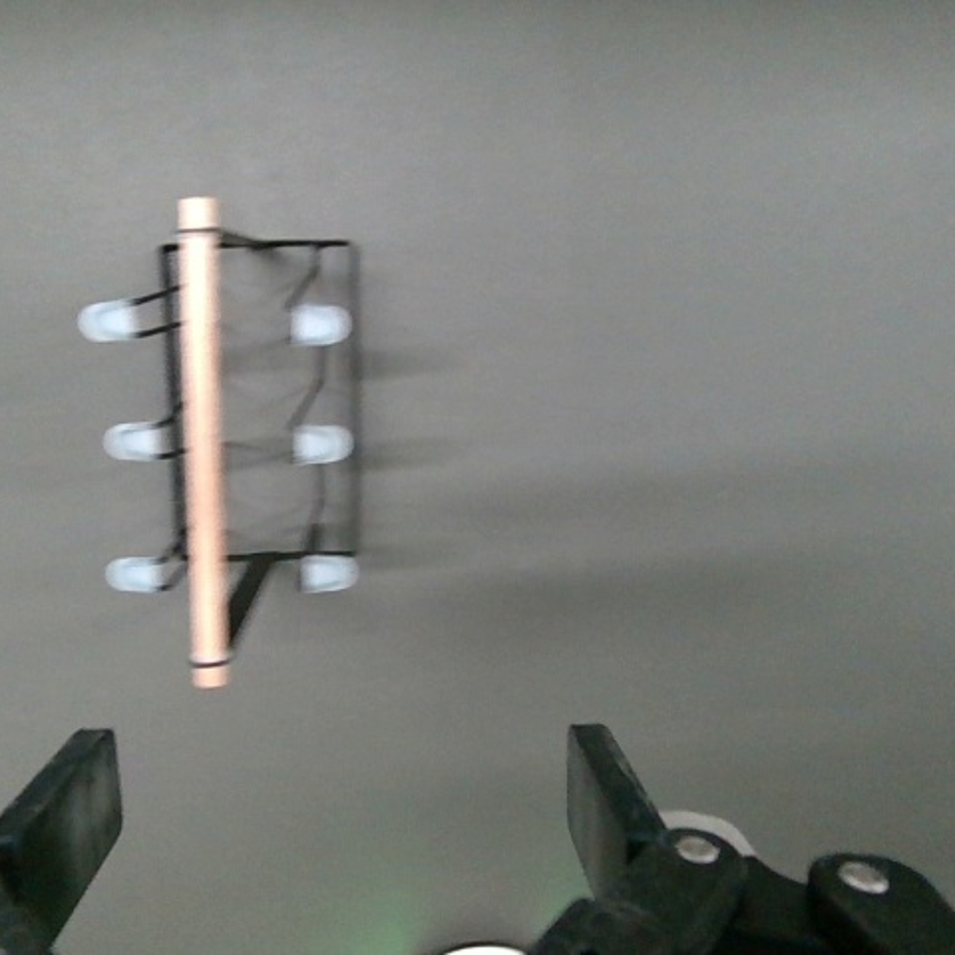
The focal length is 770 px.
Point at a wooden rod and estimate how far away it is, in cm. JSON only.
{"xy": [199, 213], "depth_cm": 36.1}
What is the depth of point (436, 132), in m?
0.511
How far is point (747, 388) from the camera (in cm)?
55.1
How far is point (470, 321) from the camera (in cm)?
53.9
